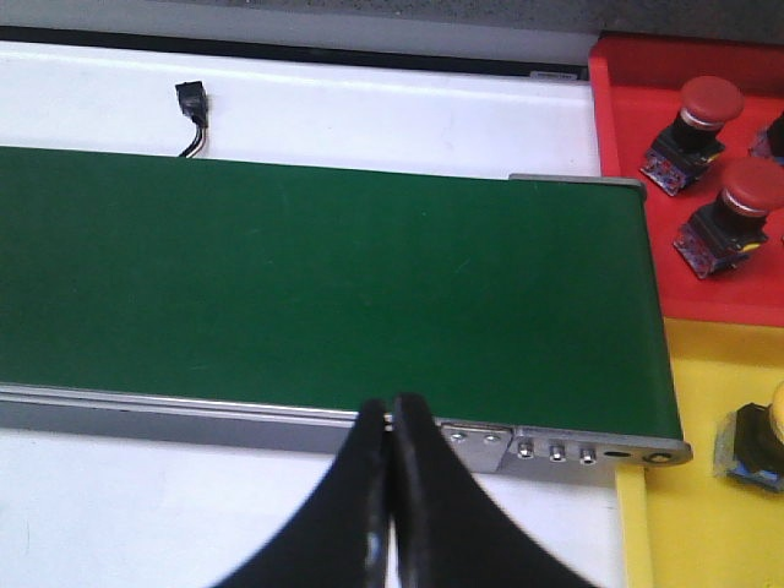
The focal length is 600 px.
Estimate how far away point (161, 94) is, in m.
0.497
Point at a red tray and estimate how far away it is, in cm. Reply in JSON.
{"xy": [638, 72], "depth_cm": 48.4}
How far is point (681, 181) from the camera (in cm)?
42.0
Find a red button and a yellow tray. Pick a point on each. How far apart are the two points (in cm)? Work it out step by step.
Red button: at (712, 98), depth: about 37.7 cm
Yellow tray: at (701, 529), depth: about 31.7 cm
Offset across the image: about 24.5 cm
Depth offset = 37.7 - 31.7 = 6.0 cm
Total distance = sqrt(offset across the image^2 + depth offset^2) = sqrt(24.5^2 + 6.0^2) = 25.2 cm
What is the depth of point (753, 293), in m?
0.392
